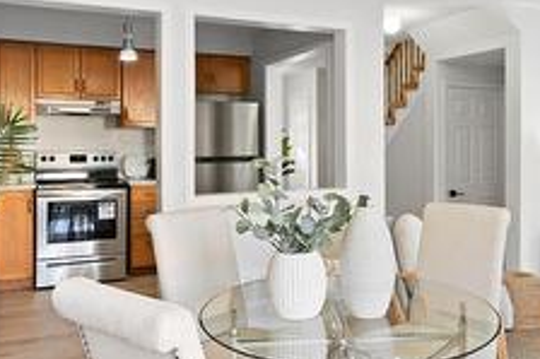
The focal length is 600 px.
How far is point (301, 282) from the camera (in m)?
1.953
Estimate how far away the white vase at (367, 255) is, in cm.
205.5
